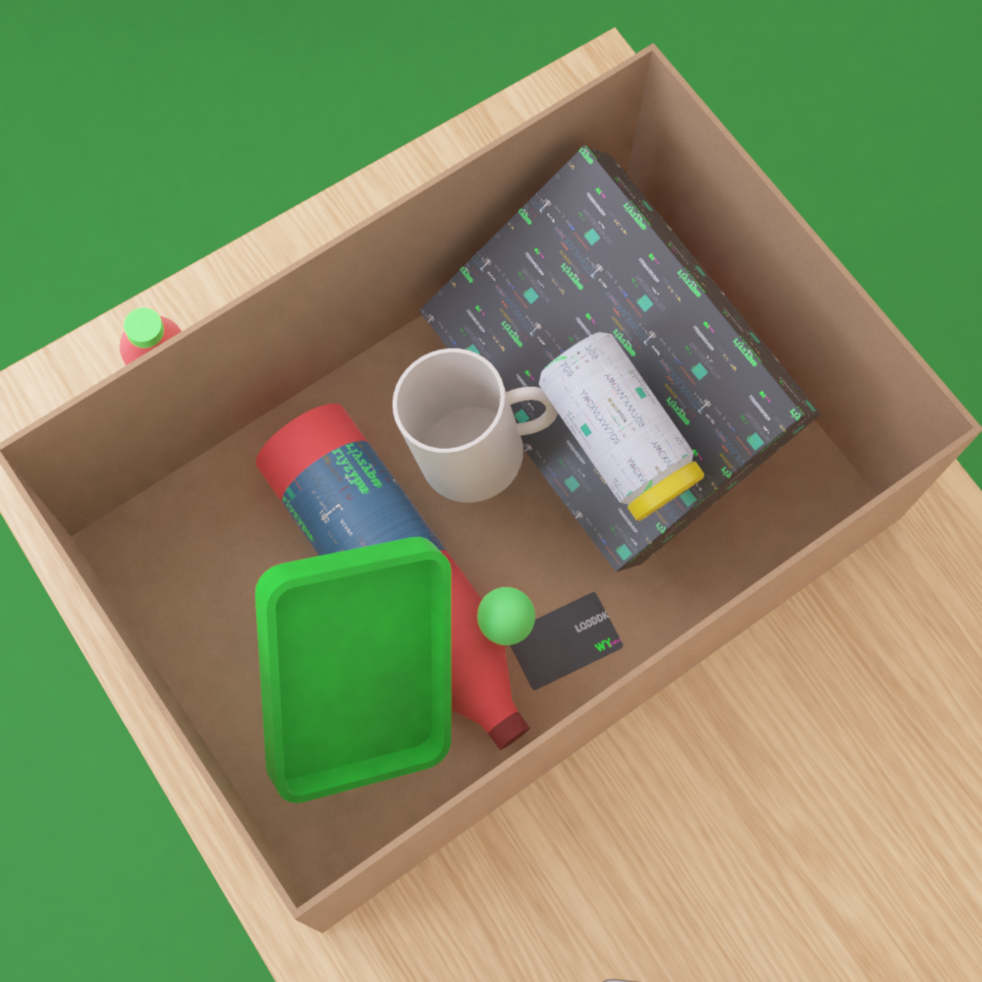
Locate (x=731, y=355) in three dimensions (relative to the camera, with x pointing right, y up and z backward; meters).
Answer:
(0.185, 0.104, -1.188)

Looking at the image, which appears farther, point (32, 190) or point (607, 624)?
point (32, 190)

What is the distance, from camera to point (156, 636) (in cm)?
128.7

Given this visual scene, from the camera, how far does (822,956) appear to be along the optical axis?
1.220 m

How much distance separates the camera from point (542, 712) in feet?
4.178

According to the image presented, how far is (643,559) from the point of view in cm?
127.4

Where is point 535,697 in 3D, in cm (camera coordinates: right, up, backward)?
(3.7, -17.2, -127.7)

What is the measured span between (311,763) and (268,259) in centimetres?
47.8

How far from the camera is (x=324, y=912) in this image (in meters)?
1.092

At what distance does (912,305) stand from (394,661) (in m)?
1.517

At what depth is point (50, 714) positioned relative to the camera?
2.200 m

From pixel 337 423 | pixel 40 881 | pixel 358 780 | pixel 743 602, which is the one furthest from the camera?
pixel 40 881

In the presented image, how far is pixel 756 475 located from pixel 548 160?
326 millimetres

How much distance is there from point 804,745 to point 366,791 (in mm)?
363

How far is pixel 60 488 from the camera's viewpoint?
4.006 feet

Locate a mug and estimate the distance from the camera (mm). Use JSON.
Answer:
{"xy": [459, 414], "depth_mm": 1280}

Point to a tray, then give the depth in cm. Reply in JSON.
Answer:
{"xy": [354, 667], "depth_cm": 116.4}

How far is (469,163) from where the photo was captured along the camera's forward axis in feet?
3.905

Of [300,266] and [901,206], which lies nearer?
[300,266]
